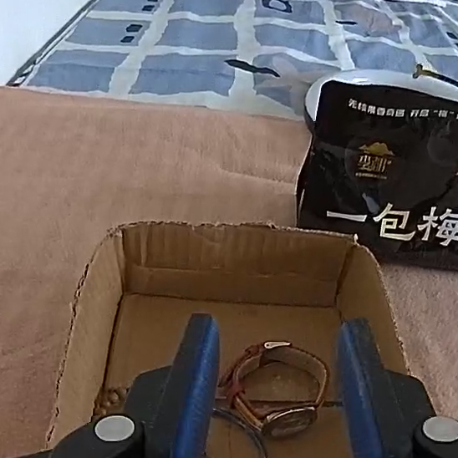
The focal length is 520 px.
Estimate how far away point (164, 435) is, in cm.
8.2
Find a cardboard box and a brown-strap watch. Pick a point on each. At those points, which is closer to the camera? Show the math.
Cardboard box: at (266, 282), depth ≈ 34.5 cm
Brown-strap watch: at (284, 418), depth ≈ 27.7 cm
Depths: 27.7 < 34.5
Closer to the camera: brown-strap watch
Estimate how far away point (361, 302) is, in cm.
31.8
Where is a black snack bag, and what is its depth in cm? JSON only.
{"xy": [433, 180], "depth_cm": 36.6}
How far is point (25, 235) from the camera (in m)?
0.373
